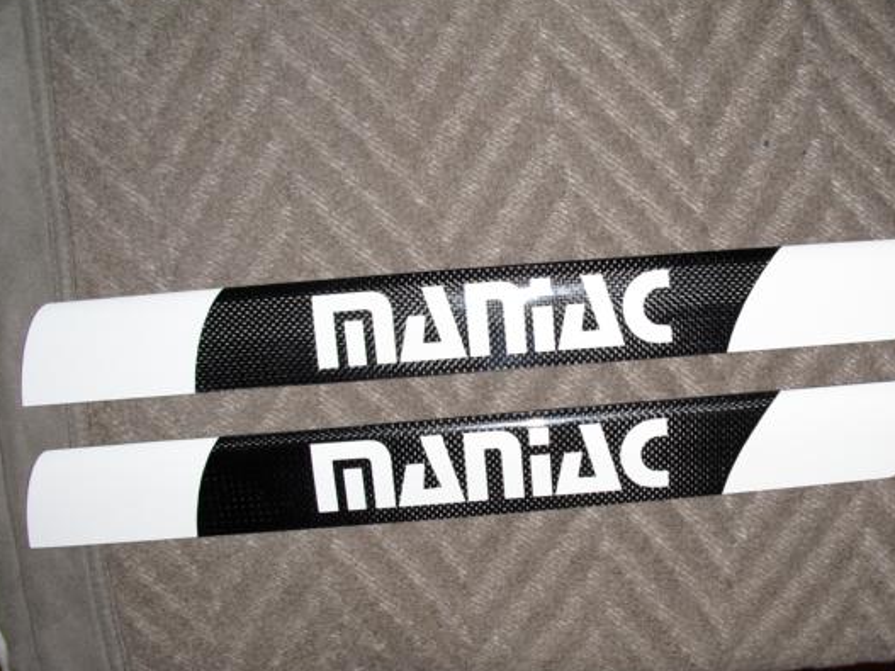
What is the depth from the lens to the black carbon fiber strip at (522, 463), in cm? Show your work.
Edges: (198, 490), (743, 444)
Actual size across the line of sight ~ 32.1 cm
Size in pixels = sqrt((743 - 198)**2 + (490 - 444)**2) = 547 px
Focal length ~ 1130 px
Distance = focal length * actual size / size in pixels = 1130 * 32.1 / 547 = 66.3 cm
